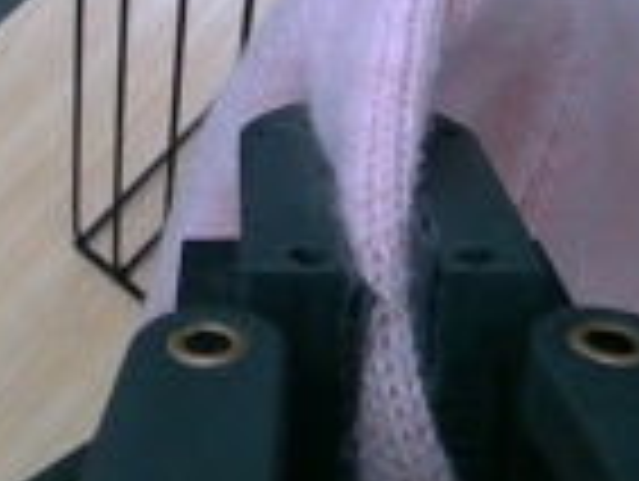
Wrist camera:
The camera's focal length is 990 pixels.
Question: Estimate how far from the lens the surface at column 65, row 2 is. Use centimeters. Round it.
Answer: Somewhere near 55 centimeters.

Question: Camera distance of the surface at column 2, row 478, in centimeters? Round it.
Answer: Around 42 centimeters.

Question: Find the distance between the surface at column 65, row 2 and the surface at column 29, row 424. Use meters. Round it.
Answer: I'd say 0.25 meters.

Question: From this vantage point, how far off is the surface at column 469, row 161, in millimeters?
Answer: 98 millimeters from the camera.

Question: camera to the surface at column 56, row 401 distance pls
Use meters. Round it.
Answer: About 0.43 meters.

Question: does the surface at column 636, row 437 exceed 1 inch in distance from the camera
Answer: Yes.

